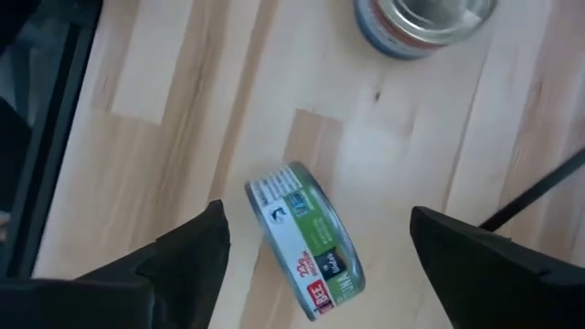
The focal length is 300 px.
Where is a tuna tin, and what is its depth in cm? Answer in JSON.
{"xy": [307, 237], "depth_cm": 13.4}
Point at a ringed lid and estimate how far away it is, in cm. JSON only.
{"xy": [437, 22], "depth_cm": 18.2}
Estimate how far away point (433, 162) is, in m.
0.23
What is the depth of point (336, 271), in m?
0.14
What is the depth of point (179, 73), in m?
0.20
